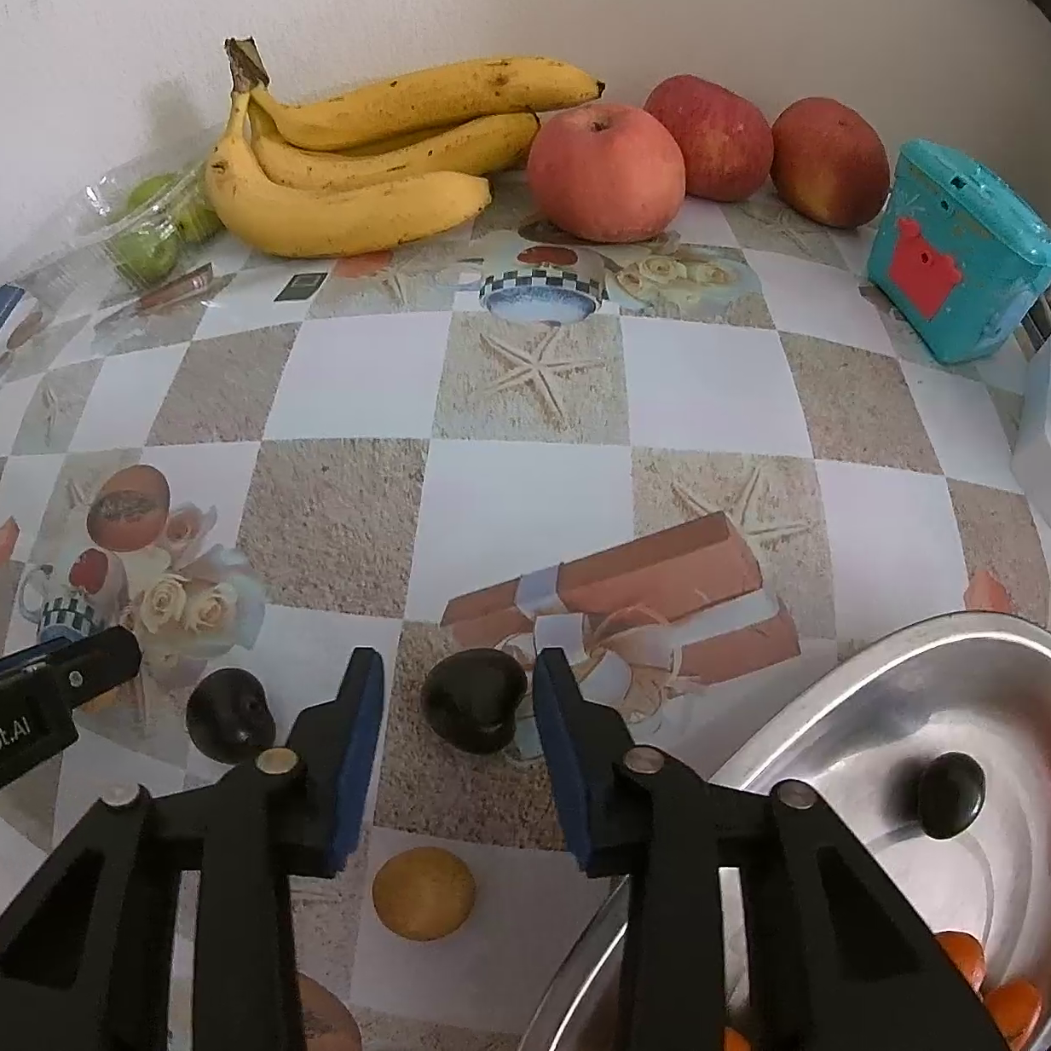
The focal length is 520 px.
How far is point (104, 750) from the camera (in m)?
0.150
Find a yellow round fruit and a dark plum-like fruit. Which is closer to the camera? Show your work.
Yellow round fruit: at (424, 894), depth ≈ 10.1 cm
Dark plum-like fruit: at (475, 700), depth ≈ 12.3 cm
Comparison: 10.1 < 12.3
Answer: yellow round fruit
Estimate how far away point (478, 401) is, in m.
0.179
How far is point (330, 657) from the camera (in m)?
0.152
